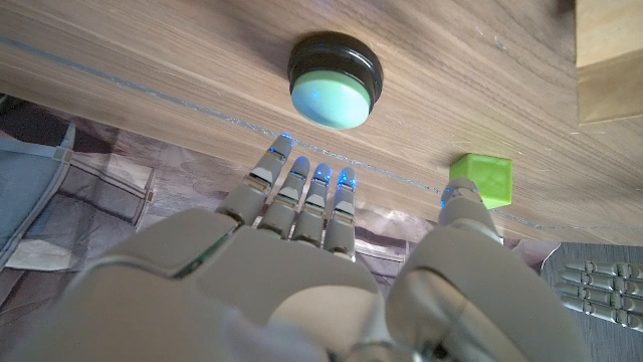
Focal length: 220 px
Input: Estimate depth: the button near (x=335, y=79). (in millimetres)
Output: Approx. 168 mm.
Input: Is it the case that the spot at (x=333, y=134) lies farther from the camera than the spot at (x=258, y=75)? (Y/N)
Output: Y.
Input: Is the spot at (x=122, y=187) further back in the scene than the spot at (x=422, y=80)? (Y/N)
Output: Y.
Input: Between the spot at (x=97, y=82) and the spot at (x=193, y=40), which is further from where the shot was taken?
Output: The spot at (x=97, y=82).
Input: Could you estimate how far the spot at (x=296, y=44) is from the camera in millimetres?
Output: Approx. 180 mm.
